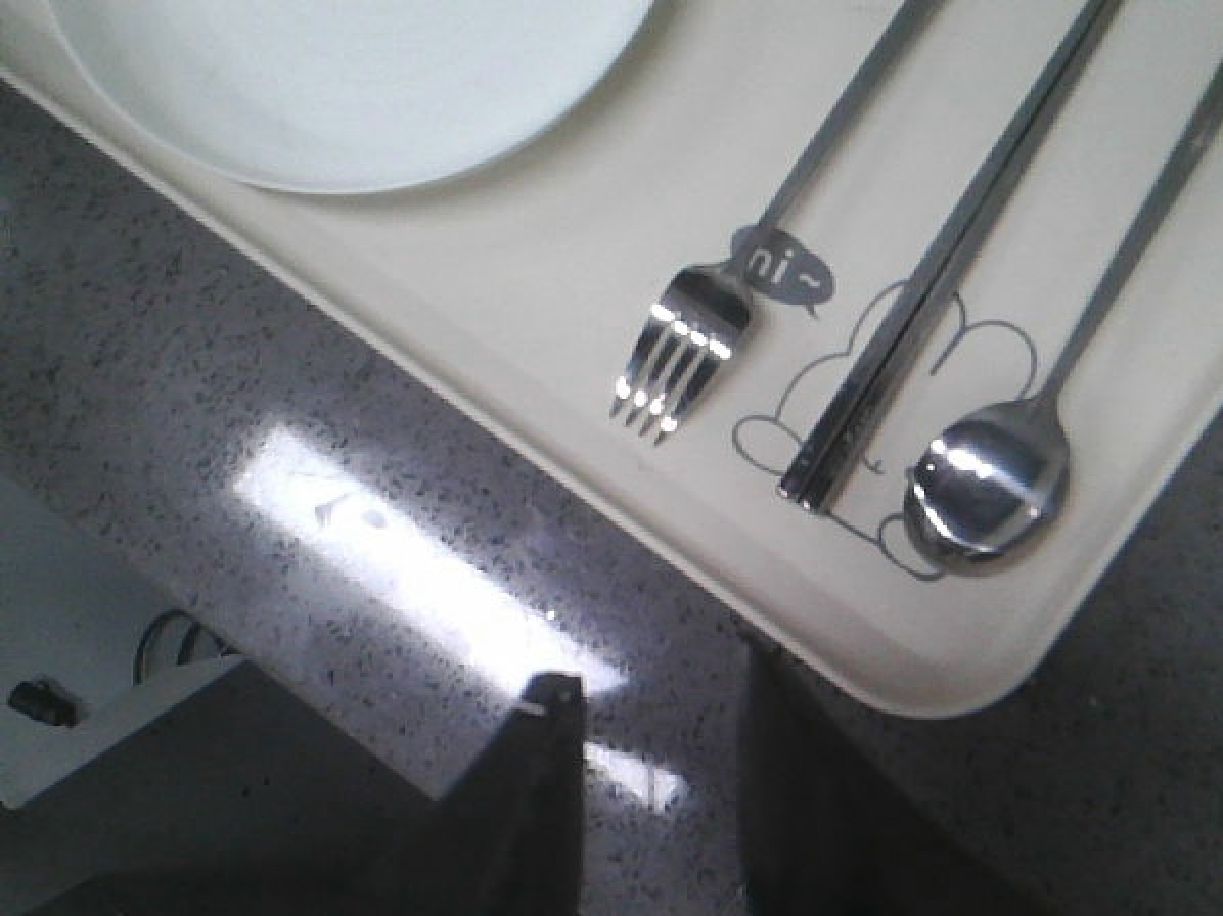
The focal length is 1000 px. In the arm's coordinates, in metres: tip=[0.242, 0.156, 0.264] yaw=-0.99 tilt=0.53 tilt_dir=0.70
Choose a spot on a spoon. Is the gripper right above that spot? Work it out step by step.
Spoon: at (988, 485)
Where the gripper would land: (714, 684)
Error right in the picture ~ 0.073 m
Error up in the picture ~ 0.050 m
Picture right, in the arm's axes = (cos(yaw), sin(yaw)) = (cos(-0.99), sin(-0.99)) = (0.549, -0.836)
Picture up, in the arm's axes = (-sin(yaw), cos(yaw)) = (0.836, 0.549)
Move = error right * picture right + error up * picture up = 0.073 * (0.549, -0.836) + 0.050 * (0.836, 0.549) = (0.082, -0.034) m
Target = tip + move = (0.242, 0.156) + (0.082, -0.034) = (0.324, 0.122) m
Distance to move = sqrt(0.082**2 + (-0.034)**2) = 0.089 m
Lined up (within 0.02 m)? 0.089 >= 0.02, so no
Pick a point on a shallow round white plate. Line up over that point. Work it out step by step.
Shallow round white plate: at (324, 97)
Where the gripper would land: (714, 684)
Error right in the picture ~ -0.105 m
Error up in the picture ~ 0.170 m
Picture right, in the arm's axes = (cos(yaw), sin(yaw)) = (cos(-0.99), sin(-0.99)) = (0.549, -0.836)
Picture up, in the arm's axes = (-sin(yaw), cos(yaw)) = (0.836, 0.549)
Move = error right * picture right + error up * picture up = -0.105 * (0.549, -0.836) + 0.170 * (0.836, 0.549) = (0.084, 0.181) m
Target = tip + move = (0.242, 0.156) + (0.084, 0.181) = (0.326, 0.337) m
Distance to move = sqrt(0.084**2 + 0.181**2) = 0.200 m
Lined up already (within 0.02 m)? 0.200 >= 0.02, so no
